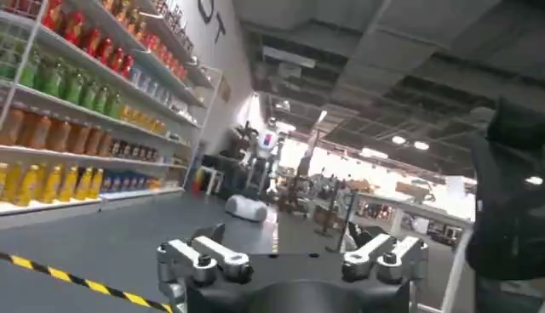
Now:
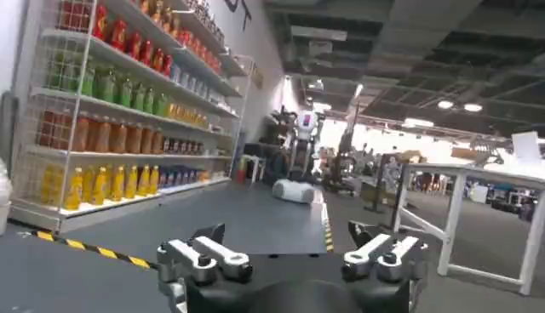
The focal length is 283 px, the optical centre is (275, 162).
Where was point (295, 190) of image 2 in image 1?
[249, 207]
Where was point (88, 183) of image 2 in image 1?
[14, 181]
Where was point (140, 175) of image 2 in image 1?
[81, 177]
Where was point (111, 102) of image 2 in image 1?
[56, 96]
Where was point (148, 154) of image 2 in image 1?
[93, 155]
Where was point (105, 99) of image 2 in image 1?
[48, 92]
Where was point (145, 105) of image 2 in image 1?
[95, 104]
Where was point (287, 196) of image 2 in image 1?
[240, 213]
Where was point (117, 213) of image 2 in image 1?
[45, 216]
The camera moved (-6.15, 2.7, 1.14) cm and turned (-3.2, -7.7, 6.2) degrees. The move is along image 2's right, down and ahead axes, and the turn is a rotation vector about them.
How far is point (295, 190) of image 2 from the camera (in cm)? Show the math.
Same point in image 1: (249, 207)
Lens distortion: small
Without the rotation = (249, 207) rotated by (3.2, 7.7, -6.2) degrees = (291, 191)
Parallax in x = 291 - 295 = -4 px, too small to triangulate
Estimated depth: about 400.2 cm
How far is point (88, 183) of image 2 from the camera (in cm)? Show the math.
Same point in image 1: (14, 181)
Lens distortion: small
Without the rotation = (14, 181) rotated by (3.2, 7.7, -6.2) degrees = (80, 187)
Parallax in x = 80 - 88 = -8 px, too small to triangulate
Estimated depth: about 173.4 cm
